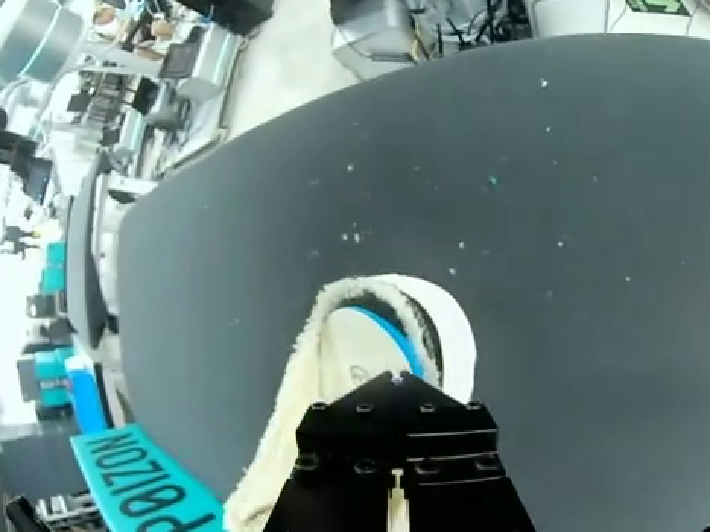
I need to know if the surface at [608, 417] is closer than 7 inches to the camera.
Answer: yes
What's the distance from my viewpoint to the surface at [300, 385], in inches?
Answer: 5.3 inches
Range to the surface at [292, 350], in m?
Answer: 0.215 metres
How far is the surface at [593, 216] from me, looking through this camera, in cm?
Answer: 11.8 centimetres
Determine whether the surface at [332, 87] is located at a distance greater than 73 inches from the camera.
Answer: no
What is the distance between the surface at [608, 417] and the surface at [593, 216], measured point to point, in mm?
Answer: 100 millimetres
